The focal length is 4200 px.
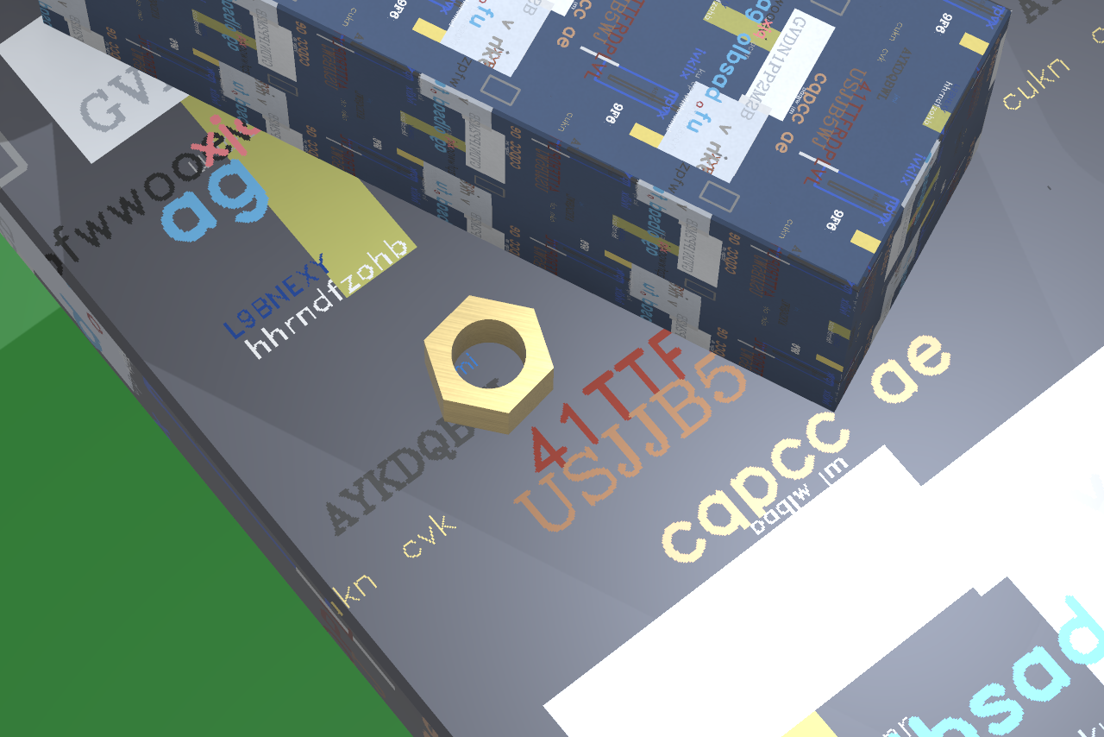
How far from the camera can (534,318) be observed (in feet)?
3.08

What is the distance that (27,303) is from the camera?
5.740ft

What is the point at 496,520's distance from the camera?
934 millimetres

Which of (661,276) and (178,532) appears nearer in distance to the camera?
(661,276)

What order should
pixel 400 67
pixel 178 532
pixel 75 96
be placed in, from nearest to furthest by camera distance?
1. pixel 400 67
2. pixel 75 96
3. pixel 178 532

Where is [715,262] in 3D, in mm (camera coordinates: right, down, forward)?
(35, -23, 903)

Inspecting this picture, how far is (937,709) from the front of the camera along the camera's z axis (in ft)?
3.01

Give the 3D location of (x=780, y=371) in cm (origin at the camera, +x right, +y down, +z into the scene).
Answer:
(5.1, 0.1, 93.8)

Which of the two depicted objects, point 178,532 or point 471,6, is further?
point 178,532

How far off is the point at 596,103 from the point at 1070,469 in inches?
5.53

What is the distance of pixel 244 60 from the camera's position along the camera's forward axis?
0.94 meters

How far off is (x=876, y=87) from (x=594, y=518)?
4.61 inches

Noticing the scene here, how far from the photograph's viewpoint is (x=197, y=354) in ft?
3.11

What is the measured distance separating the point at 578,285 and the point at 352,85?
0.07 m

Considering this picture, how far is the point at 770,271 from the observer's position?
2.928ft

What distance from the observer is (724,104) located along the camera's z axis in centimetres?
89.3

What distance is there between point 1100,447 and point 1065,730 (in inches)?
2.64

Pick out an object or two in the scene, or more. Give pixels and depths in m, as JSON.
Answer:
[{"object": "nut", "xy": [488, 328], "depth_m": 0.942}]
